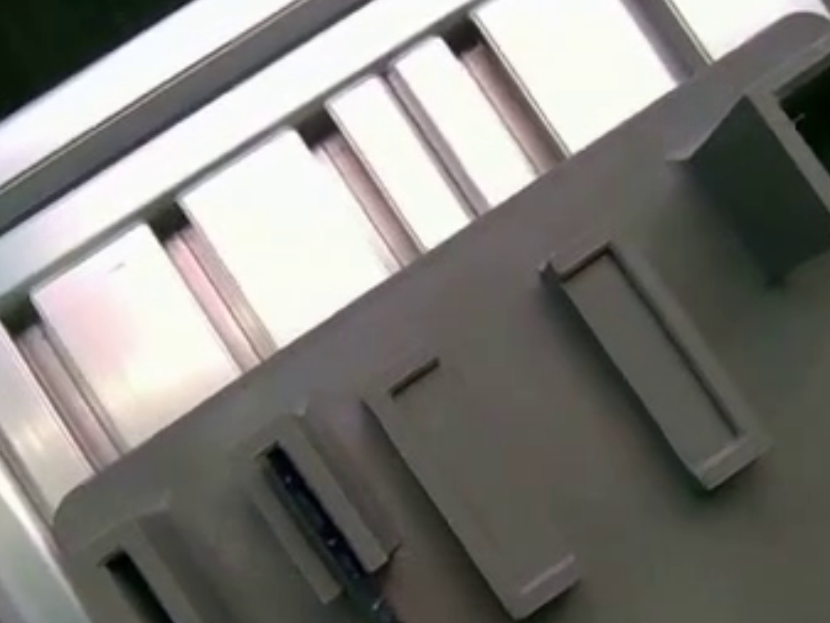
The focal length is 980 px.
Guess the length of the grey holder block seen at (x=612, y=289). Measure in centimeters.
5.6 cm

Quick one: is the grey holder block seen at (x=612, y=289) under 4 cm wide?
Yes

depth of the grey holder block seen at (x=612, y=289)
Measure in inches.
8.0 in

